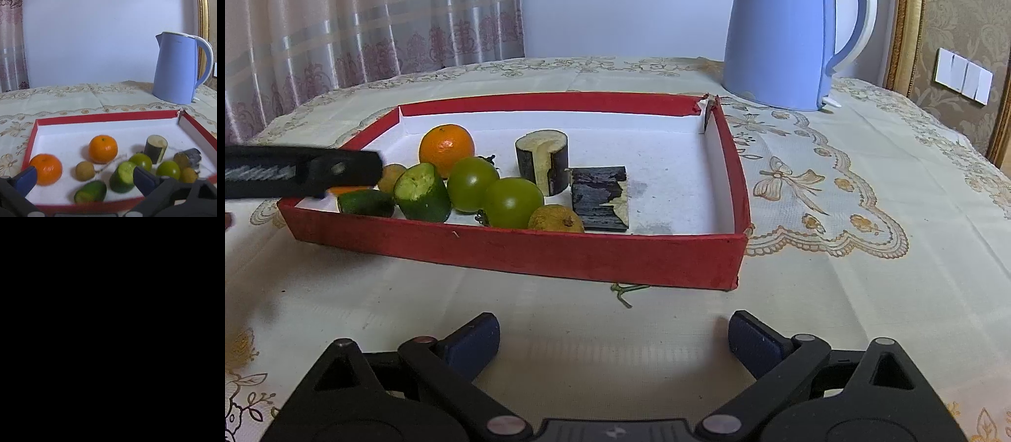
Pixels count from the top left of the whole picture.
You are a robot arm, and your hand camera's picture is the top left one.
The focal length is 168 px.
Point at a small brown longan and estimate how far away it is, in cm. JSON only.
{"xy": [85, 170], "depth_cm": 20.9}
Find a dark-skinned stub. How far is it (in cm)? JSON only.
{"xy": [155, 148], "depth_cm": 22.9}
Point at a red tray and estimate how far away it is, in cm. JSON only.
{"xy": [90, 206], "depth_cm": 15.3}
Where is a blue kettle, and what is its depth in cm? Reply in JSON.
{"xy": [177, 69], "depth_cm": 43.9}
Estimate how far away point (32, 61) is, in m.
1.191
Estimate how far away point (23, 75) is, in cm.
124.6
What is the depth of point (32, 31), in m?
1.069
